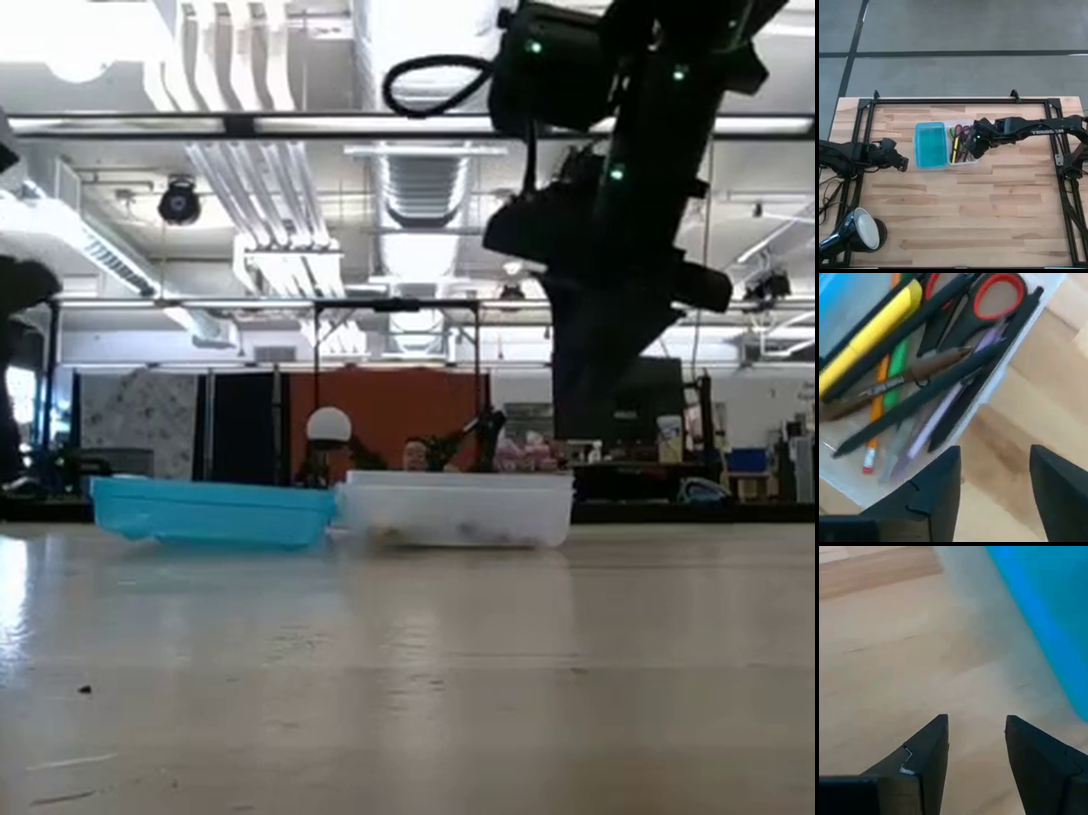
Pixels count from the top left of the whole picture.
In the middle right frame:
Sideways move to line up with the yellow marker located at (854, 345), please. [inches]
It comes to 3.7in to the left.
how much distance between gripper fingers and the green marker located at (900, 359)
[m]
roughly 0.122m
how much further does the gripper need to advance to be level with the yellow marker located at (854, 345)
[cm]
Approx. 9.4cm.
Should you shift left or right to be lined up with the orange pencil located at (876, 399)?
Left, judging by the image.
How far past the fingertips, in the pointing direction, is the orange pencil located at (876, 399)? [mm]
The orange pencil located at (876, 399): 91mm.
